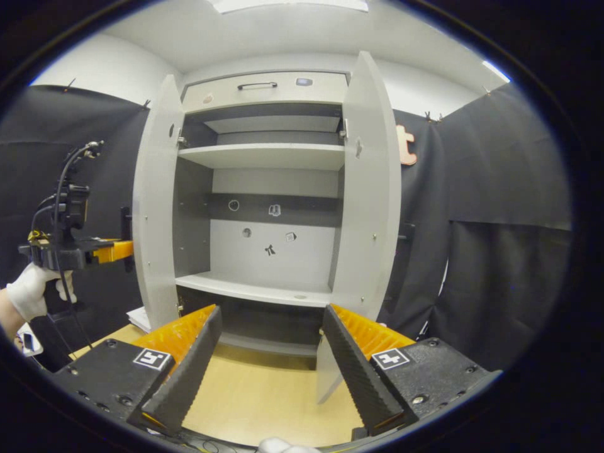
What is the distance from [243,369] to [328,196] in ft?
2.54

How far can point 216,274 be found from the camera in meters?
0.74

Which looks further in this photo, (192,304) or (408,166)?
(408,166)

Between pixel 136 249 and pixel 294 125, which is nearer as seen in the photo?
pixel 136 249

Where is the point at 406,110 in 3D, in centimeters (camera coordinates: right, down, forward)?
(71.5, -83.4, 95.9)

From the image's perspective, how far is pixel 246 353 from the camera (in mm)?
596

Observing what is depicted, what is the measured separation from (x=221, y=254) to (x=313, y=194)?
47.1 cm

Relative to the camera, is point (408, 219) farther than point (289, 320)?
Yes

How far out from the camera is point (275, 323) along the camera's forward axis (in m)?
0.68

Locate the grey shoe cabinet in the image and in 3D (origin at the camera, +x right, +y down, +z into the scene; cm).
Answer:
(269, 94), at (-7.1, -41.8, 44.4)

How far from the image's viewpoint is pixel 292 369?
533 mm

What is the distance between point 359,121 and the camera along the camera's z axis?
0.31 m

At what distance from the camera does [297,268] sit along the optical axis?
2.577 ft

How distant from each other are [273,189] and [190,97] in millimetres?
495

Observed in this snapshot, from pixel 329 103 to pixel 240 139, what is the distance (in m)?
0.43

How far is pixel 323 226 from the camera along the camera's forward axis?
76.5 cm

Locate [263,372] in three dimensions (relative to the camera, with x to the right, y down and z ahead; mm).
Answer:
(-102, 560, 505)

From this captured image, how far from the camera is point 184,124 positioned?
0.47 meters
